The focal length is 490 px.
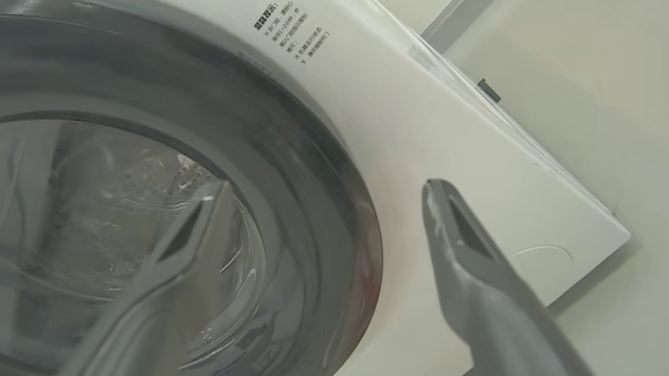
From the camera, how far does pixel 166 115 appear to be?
0.361m

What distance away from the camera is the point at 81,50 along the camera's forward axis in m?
0.318

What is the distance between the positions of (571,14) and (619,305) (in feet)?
1.780

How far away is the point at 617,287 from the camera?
55.4 centimetres

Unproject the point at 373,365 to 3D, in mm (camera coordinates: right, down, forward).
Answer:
(45, 209, 573)

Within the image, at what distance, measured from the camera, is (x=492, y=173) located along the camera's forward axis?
454mm

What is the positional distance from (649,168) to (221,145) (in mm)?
520

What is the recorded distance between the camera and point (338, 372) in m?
0.568

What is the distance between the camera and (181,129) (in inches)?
14.58

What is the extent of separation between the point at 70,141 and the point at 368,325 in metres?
0.341

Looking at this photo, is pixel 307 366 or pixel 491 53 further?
pixel 491 53

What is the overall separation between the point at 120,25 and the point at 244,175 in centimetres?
14.2

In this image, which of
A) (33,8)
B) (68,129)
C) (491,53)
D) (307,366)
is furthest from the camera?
(491,53)

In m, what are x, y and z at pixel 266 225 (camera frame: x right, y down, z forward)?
(-0.060, 0.033, 0.430)

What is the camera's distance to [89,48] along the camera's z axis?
1.046ft

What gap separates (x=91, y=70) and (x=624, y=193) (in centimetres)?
59.9

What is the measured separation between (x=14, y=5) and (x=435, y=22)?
0.875 meters

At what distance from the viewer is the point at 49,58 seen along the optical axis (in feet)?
1.051

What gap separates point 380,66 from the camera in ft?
1.244

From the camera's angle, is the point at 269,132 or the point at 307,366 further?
the point at 307,366

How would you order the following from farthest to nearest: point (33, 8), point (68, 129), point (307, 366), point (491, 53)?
point (491, 53) → point (307, 366) → point (68, 129) → point (33, 8)

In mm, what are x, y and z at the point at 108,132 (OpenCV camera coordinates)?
(-180, -45, 392)

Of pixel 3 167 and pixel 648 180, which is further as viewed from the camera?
pixel 648 180
